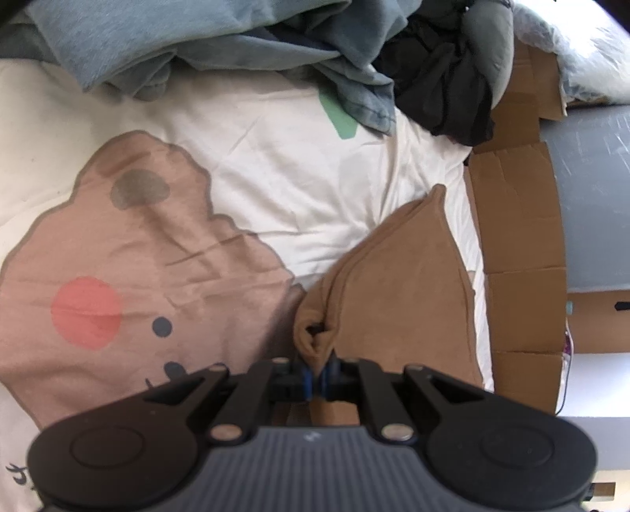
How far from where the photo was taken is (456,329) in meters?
0.372

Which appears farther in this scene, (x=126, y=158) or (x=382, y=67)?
(x=382, y=67)

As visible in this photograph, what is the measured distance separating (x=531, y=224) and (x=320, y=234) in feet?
2.094

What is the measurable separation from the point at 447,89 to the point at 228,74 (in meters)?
0.322

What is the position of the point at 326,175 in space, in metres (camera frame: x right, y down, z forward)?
(0.012, -0.077, 0.221)

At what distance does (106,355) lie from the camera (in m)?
0.121

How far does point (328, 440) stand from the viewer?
0.059 meters

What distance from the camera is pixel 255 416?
0.225 feet

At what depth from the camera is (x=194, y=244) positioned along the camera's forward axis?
0.161 metres

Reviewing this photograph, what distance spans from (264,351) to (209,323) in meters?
0.040

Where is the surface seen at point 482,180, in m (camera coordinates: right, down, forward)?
(0.441, -0.239, 0.635)

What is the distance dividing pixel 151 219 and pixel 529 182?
76.6 centimetres

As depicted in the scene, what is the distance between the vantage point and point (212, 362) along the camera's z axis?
0.530 ft

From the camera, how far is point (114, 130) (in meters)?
0.127

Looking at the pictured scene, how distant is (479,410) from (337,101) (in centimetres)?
26.8

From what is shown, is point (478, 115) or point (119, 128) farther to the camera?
point (478, 115)

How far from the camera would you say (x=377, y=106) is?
0.248 m

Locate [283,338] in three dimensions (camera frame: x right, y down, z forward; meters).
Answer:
(-0.019, 0.044, 0.190)

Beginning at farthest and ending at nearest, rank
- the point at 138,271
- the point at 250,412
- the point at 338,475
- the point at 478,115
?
the point at 478,115, the point at 138,271, the point at 250,412, the point at 338,475

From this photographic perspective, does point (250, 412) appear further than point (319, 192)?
No

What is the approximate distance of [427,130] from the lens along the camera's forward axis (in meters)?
0.362

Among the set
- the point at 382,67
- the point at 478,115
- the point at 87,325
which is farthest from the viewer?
the point at 478,115

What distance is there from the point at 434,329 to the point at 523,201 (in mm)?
512
